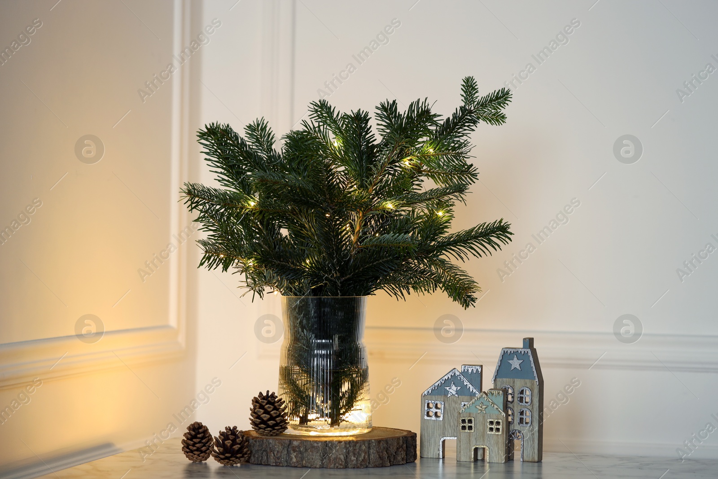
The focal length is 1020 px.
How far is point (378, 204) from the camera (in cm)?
142.5
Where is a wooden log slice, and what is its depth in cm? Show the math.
Position in the image: (334, 449)
Opposite edges: (250, 450), (415, 447)
Size in pixels = √((415 − 250)² + (450 − 447)²) = 165 px
True size ≈ 22.7 cm
Distance from the camera = focal length × true size ÷ size in pixels = 1020 × 22.7 ÷ 165 = 140.3 cm
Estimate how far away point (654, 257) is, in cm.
170.3
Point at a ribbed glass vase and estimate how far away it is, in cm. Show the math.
Position in the image: (325, 366)
Opposite edges: (319, 297), (330, 435)
Size in pixels = √((330 − 319)² + (435 − 297)²) = 138 px
True size ≈ 19.3 cm
Distance from the camera = focal length × true size ÷ size in pixels = 1020 × 19.3 ÷ 138 = 142.7 cm
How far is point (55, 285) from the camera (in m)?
1.50
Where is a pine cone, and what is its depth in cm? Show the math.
Position in the image: (269, 414)
Opposite edges: (260, 391), (273, 435)
Size in pixels = √((273 − 260)² + (435 − 391)²) = 46 px
True size ≈ 6.4 cm
Distance from the camera = focal length × true size ÷ size in pixels = 1020 × 6.4 ÷ 46 = 141.9 cm
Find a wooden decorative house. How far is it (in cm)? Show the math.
Position in the image: (523, 398)
Opposite edges: (524, 337), (530, 461)
Size in pixels = √((530 − 524)² + (461 − 337)²) = 124 px
True size ≈ 18.0 cm
Distance from the camera = focal length × true size ÷ size in pixels = 1020 × 18.0 ÷ 124 = 148.1 cm
